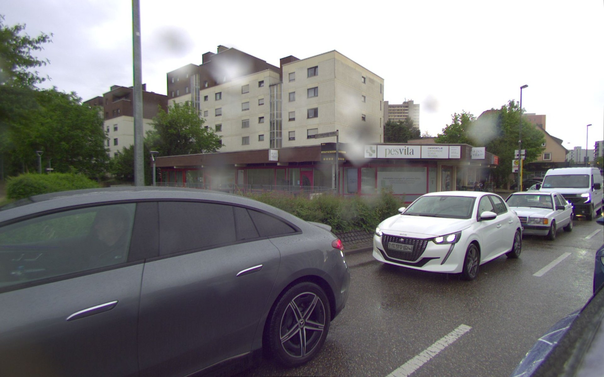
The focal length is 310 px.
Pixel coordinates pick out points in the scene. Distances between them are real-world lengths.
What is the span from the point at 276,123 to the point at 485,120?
2843 cm

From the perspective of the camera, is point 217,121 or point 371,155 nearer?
point 371,155

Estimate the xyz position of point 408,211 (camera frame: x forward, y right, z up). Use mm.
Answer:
(6366, 2261, -522)

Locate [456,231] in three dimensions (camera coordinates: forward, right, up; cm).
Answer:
(503, 255, -72)

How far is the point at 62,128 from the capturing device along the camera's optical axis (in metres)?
34.8

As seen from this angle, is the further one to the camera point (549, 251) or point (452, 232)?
point (549, 251)

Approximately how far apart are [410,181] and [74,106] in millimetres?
37307

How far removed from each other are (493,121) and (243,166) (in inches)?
1353

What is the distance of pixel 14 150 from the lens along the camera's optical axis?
4135 cm

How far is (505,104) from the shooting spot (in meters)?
46.8

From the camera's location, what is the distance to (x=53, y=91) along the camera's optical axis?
20.4 feet

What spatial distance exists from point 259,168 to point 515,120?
3426cm

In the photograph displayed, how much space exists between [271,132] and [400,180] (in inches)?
1162

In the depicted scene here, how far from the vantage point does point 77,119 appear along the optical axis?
36193mm

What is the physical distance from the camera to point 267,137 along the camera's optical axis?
4796 centimetres

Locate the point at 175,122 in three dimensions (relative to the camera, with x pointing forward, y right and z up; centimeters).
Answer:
(4067, -1602, 781)

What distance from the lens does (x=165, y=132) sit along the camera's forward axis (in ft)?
126

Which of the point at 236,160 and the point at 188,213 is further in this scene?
the point at 236,160

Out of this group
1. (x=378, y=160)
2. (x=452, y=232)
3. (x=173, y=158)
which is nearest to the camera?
(x=452, y=232)

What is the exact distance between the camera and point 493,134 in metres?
40.7

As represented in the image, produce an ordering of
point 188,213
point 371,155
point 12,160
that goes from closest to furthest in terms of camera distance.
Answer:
point 188,213, point 371,155, point 12,160

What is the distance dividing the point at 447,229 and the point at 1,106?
7700mm

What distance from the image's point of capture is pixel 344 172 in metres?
22.6
